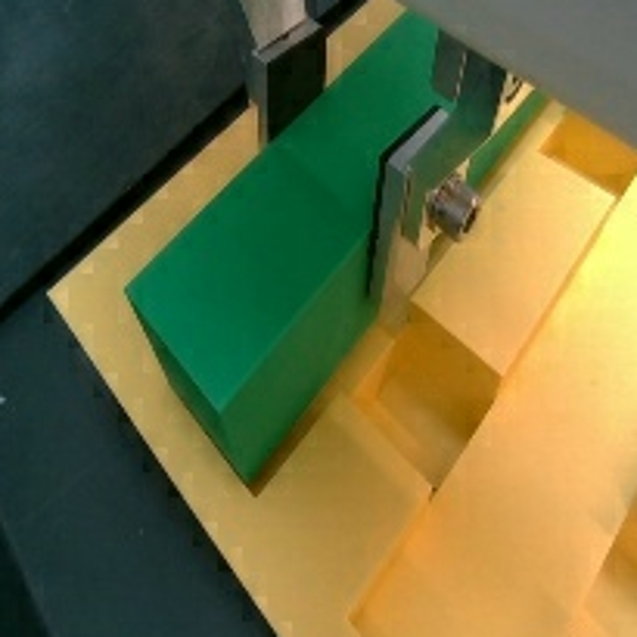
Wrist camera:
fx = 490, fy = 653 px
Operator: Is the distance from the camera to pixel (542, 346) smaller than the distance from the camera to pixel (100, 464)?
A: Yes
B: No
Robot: A
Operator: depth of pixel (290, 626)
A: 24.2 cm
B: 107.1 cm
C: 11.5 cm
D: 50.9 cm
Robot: C
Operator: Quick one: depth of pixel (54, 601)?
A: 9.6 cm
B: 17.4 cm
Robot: B
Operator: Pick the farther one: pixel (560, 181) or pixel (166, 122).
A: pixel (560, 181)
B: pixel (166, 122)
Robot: B
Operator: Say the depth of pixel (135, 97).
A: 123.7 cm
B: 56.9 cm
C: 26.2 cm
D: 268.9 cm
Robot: C
